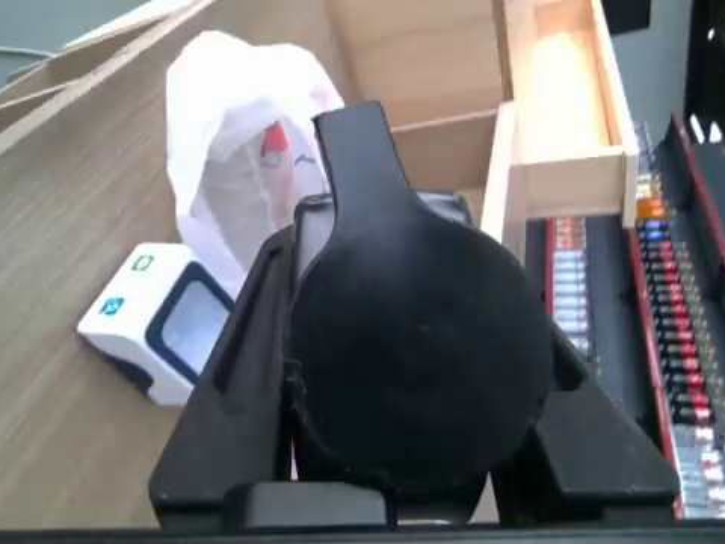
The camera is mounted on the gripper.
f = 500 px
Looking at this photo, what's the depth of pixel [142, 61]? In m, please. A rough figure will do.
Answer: About 0.42m
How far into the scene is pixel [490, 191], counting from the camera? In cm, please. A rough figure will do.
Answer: About 67cm
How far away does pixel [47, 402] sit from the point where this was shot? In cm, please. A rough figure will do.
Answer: About 33cm
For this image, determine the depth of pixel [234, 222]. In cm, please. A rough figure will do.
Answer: About 53cm
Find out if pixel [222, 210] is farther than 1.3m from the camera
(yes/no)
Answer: No
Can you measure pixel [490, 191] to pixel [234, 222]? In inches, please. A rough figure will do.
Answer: About 13in
